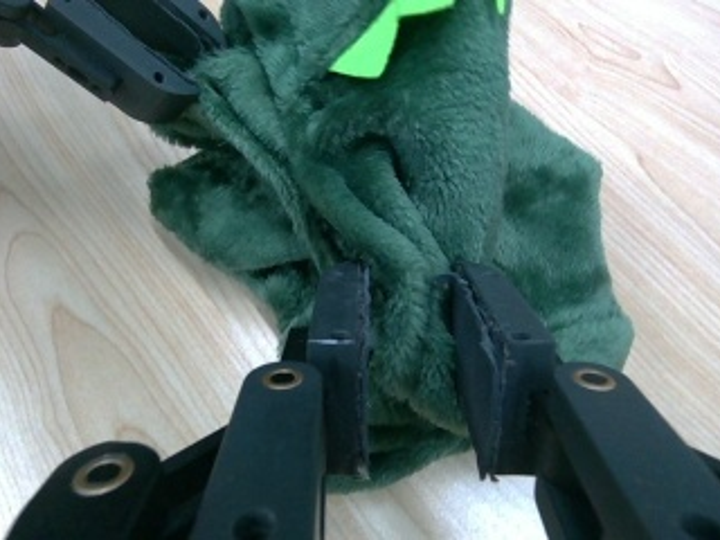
Operator: What's the camera's distance to the point at (489,316)?
Robot: Approximately 83 millimetres
Operator: What's the camera depth reading for the point at (10,55)?
Robot: Approximately 257 millimetres
Operator: Which has the larger depth value, the point at (273,217) or the point at (5,250)?
Robot: The point at (5,250)
Operator: Estimate the camera's range to the point at (653,320).
Robot: Approximately 174 millimetres
Operator: I'd like the distance from the camera to the point at (140,203).
Robot: Approximately 206 millimetres
Operator: Next, the distance between the point at (5,250) and the point at (140,203).
Robot: Approximately 55 millimetres
Operator: how far is it the point at (489,316) to the point at (505,239)
Robot: Approximately 63 millimetres
